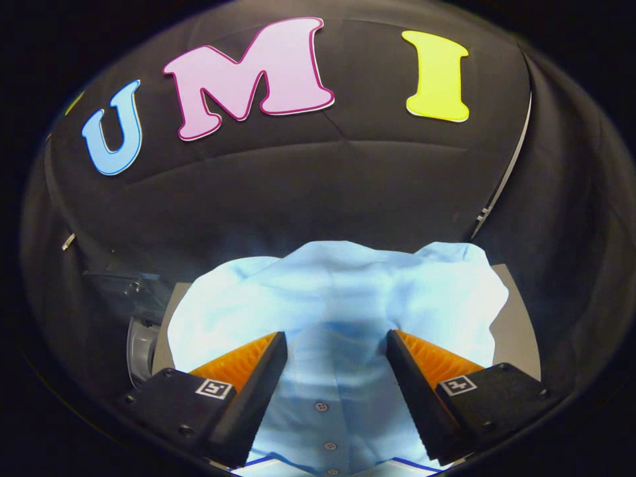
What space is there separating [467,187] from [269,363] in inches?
25.03

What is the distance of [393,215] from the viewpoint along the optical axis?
22.81 inches

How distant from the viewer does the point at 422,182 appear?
48.4 centimetres

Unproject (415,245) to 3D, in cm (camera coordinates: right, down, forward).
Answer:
(33.4, 2.5, 69.7)

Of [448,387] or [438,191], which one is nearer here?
[448,387]

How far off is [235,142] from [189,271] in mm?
647

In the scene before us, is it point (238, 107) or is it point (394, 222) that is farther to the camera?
point (394, 222)

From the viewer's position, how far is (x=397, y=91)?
1.012ft

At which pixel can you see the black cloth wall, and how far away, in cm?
(332, 179), 49.0 cm

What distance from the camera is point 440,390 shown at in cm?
5.7

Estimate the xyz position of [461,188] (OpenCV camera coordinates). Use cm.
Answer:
(39.0, -16.5, 49.1)

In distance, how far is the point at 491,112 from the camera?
29.0 cm

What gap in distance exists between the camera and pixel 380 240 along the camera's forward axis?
0.666 metres

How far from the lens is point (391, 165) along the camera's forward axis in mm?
453

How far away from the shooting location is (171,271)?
2.589 feet

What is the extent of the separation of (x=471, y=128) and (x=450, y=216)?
0.329 metres

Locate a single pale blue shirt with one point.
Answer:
[332, 305]

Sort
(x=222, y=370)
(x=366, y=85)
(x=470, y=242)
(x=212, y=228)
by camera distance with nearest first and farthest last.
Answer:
(x=222, y=370) < (x=366, y=85) < (x=212, y=228) < (x=470, y=242)

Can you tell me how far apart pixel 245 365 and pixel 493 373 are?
0.128m
